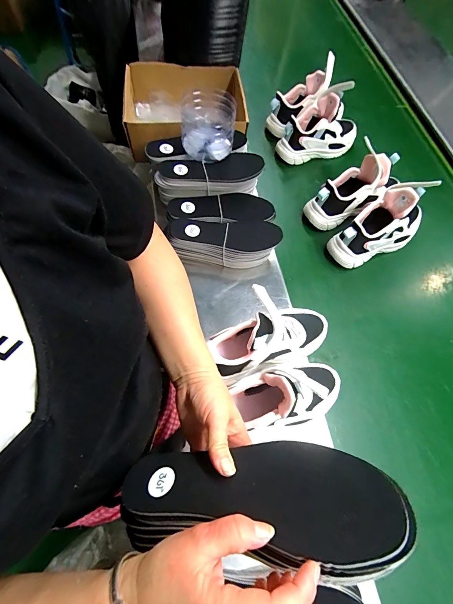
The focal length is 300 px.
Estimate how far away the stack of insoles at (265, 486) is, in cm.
26.3
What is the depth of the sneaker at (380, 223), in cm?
61.4
